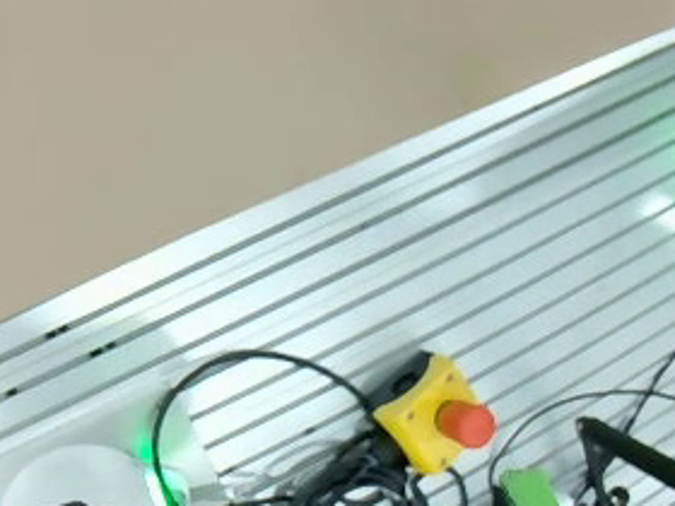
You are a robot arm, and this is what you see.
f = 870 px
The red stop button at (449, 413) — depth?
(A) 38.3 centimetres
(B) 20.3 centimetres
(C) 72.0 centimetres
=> C
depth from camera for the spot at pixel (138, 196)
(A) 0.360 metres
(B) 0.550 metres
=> B
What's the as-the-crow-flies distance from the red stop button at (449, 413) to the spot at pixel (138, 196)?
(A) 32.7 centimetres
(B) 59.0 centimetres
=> A
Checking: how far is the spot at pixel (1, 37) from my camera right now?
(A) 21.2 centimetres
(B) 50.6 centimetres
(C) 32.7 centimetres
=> B
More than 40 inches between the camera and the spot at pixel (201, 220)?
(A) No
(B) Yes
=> A
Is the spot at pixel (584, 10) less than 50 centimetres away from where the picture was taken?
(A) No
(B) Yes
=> A
